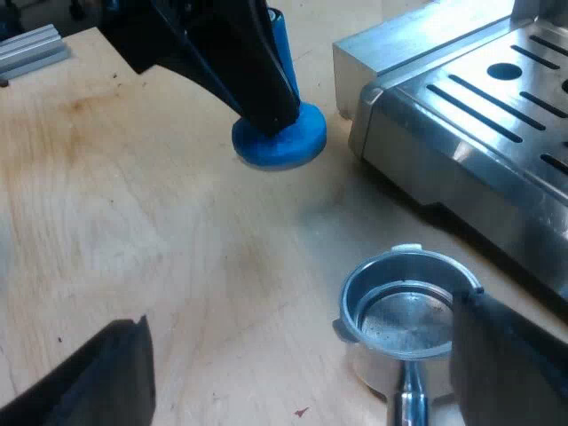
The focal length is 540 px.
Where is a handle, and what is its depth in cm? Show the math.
Pixel: (406, 406)
Endpoints: (388, 409), (428, 409)
Size in the image = 428 - 388 = 40 px
Actual size: about 1.7 cm
Depth = focal length * actual size / size in the image = 540 * 1.7 / 40 = 22.9 cm
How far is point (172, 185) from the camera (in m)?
0.364
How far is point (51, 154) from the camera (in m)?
0.404
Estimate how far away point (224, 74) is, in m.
0.237
